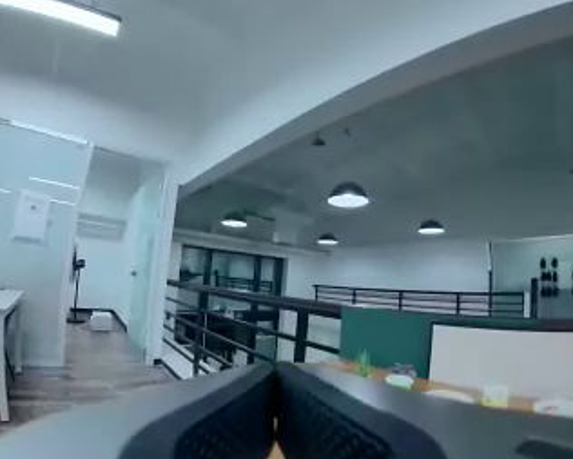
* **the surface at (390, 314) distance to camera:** 1.05 m.
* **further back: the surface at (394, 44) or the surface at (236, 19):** The surface at (236, 19).
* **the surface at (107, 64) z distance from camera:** 2.17 m.
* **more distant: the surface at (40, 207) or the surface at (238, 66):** The surface at (238, 66).
